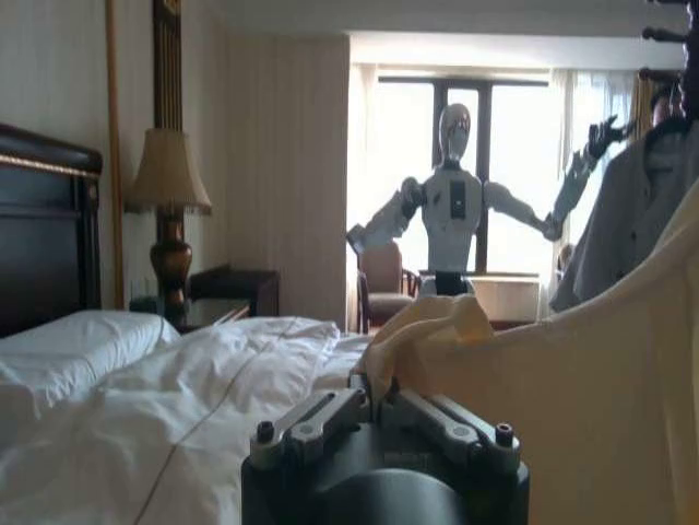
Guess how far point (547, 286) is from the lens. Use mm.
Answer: 4260
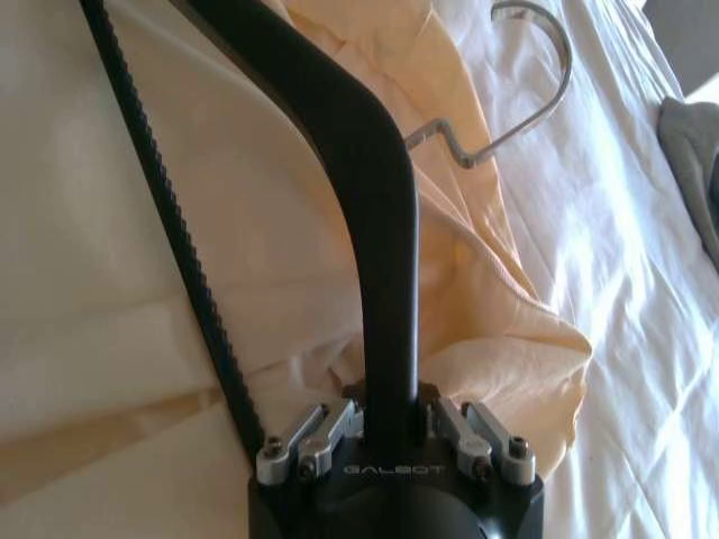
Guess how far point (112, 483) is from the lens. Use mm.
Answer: 141
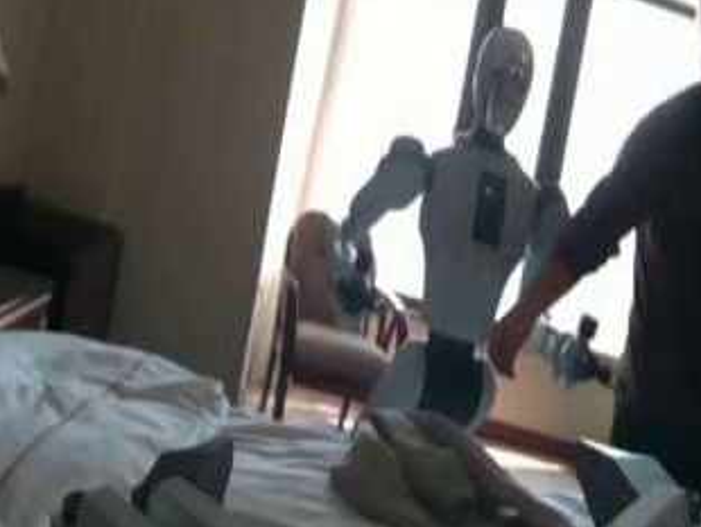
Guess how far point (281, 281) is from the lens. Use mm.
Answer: 3683
